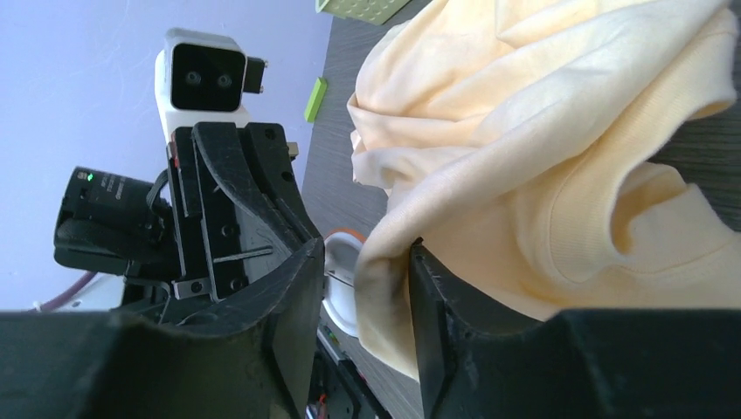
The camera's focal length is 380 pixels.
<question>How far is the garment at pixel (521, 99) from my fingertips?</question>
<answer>9.0 cm</answer>
